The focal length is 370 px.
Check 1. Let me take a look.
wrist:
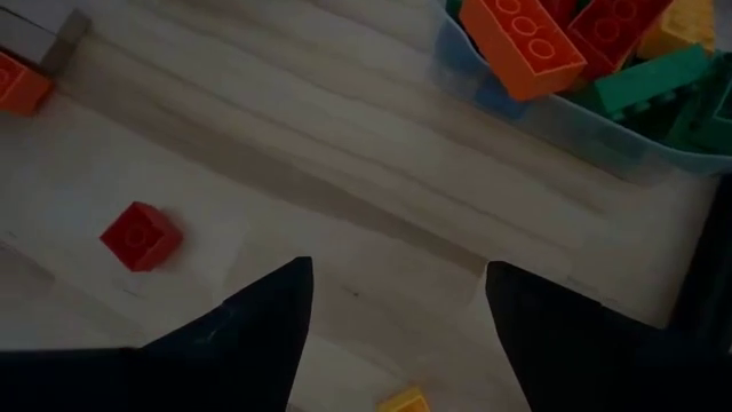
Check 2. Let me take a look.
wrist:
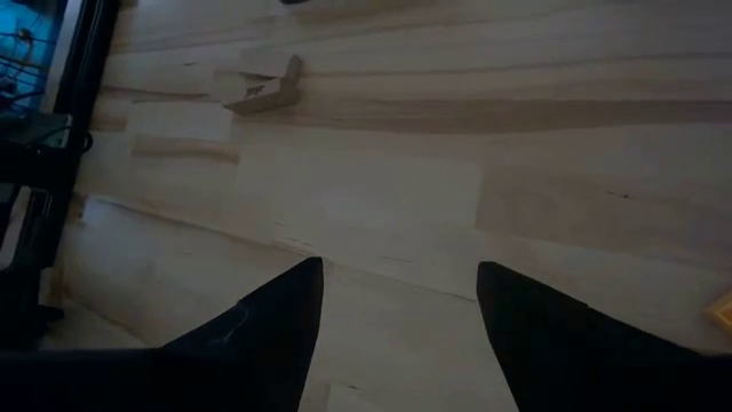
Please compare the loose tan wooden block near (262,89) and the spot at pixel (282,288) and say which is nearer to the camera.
the spot at pixel (282,288)
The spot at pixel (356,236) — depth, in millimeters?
about 299 mm
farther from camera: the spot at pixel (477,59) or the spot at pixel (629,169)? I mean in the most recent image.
the spot at pixel (477,59)
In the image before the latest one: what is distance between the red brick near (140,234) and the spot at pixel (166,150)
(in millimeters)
about 65 mm
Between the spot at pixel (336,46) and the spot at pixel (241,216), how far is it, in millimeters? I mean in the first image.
about 139 mm
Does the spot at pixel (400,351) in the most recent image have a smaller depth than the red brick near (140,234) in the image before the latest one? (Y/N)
N
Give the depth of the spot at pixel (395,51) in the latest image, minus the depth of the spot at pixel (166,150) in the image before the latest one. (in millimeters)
47 mm
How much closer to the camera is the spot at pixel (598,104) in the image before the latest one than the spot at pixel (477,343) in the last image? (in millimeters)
50 mm
